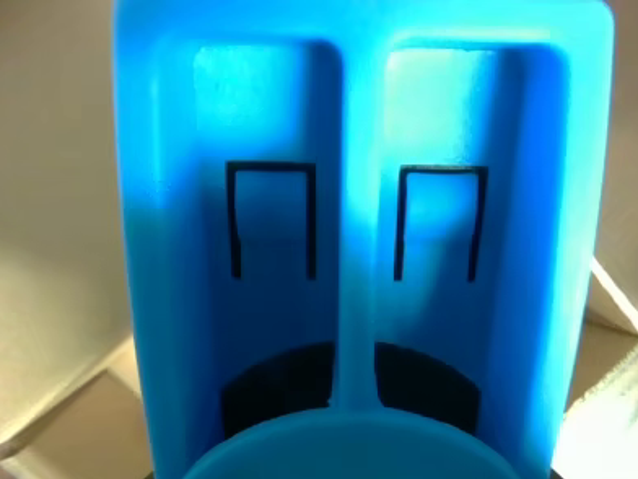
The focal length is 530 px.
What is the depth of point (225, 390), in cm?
7.4
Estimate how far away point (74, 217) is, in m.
0.254
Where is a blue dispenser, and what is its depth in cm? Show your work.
Position in the image: (362, 137)
Edges: (131, 293), (585, 293)
Size in the image = 585 - 131 = 454 px
Physical size ~ 5.3 cm
Depth = focal length * physical size / size in the image = 530 * 5.3 / 454 = 6.2 cm
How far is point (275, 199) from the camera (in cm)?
6.7
